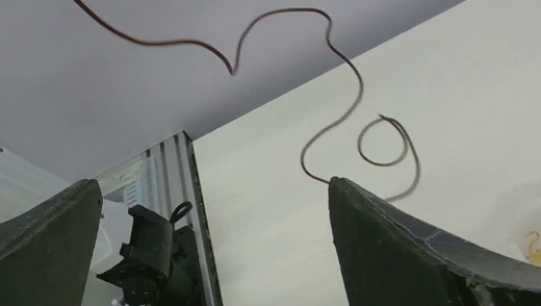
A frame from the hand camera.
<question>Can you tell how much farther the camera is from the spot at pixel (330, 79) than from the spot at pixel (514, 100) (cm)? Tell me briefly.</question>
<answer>The spot at pixel (330, 79) sits 15.4 cm further back.</answer>
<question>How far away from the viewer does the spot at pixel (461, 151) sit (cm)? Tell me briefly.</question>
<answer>The depth is 55.7 cm.</answer>
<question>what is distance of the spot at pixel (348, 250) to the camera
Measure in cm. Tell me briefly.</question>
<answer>Maybe 13.2 cm.</answer>
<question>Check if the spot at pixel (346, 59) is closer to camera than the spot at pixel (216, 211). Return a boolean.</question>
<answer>False</answer>
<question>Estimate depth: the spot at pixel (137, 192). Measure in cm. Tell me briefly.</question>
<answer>Close to 73.9 cm.</answer>
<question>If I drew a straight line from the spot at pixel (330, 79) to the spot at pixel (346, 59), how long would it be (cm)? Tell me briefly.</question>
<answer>Straight line: 7.9 cm.</answer>
